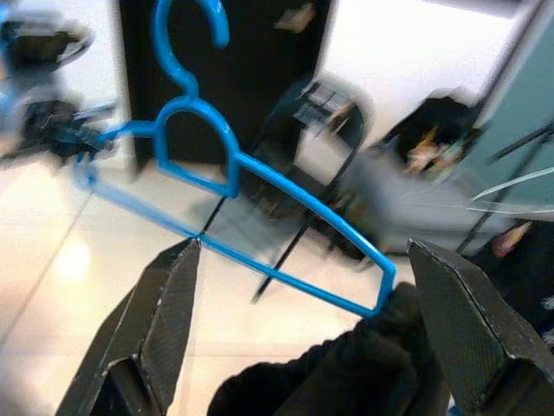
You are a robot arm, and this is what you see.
the point at (21, 41) / the point at (85, 134) distance (centimetres):
9.3
range the point at (340, 102) to the point at (148, 384) (centimetres):
119.7
the point at (81, 116) or the point at (148, 384) in front:
point at (148, 384)
